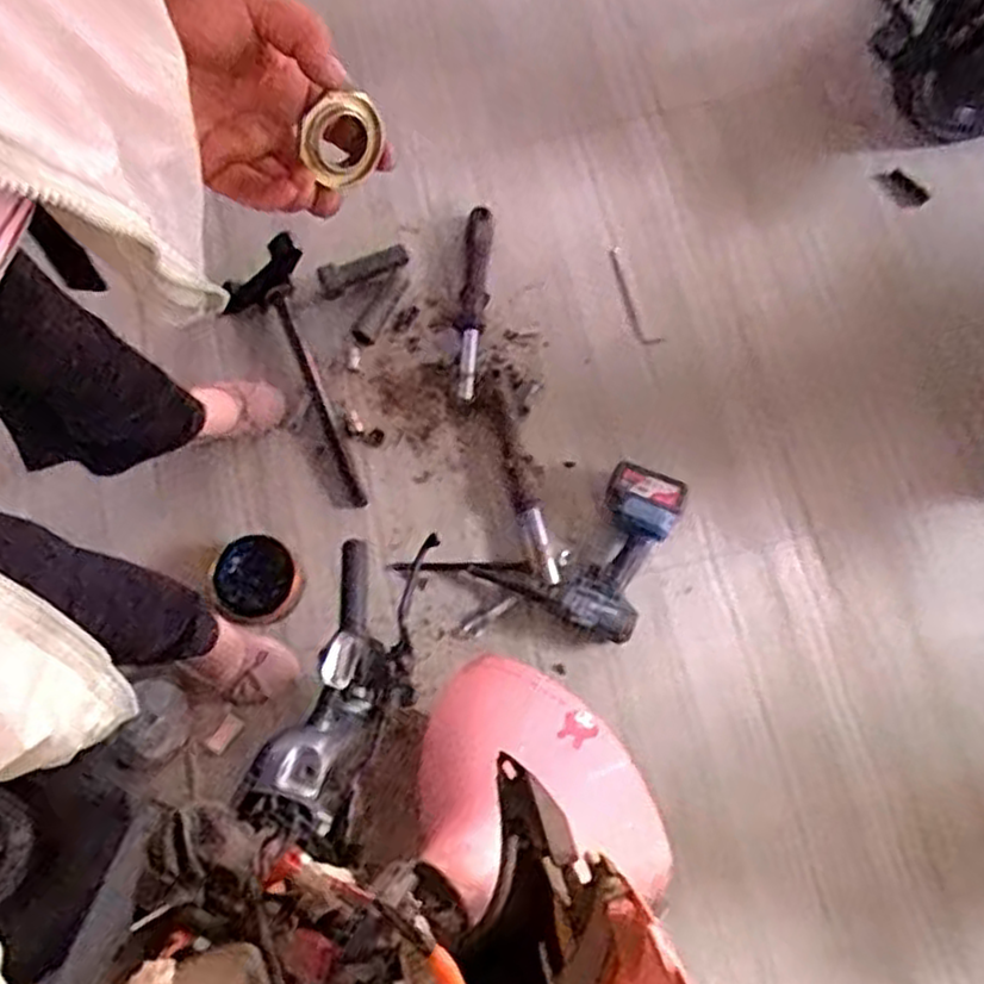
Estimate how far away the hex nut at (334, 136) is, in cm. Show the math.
Opposite edges: (340, 89), (340, 191)
Actual size across the line of sight ≈ 5.0 cm
Apparent size = 191 - 89 = 102 px
Focal length ≈ 870 px
Distance from the camera = focal length · actual size / apparent size = 870 · 5.0 / 102 = 42.6 cm
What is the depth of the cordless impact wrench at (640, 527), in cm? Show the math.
Opposite edges: (653, 471), (585, 635)
Actual size across the line of sight ≈ 25.4 cm
Apparent size = √((653 - 585)² + (635 - 471)²) = 178 px
Distance from the camera = focal length · actual size / apparent size = 870 · 25.4 / 178 = 124.1 cm
